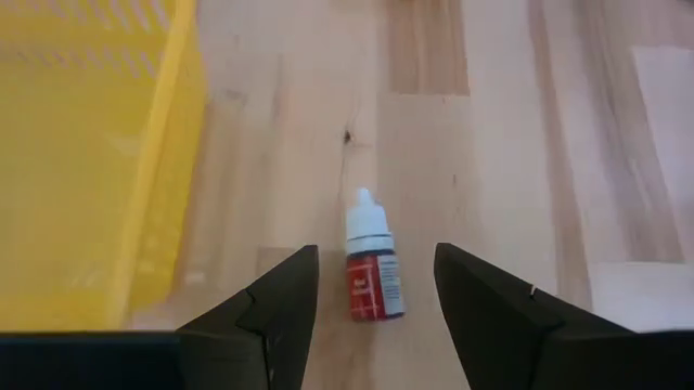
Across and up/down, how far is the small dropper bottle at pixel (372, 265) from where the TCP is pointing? left: 0.002 metres / down: 0.008 metres
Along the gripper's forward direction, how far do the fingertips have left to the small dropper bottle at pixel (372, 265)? ~0.009 metres
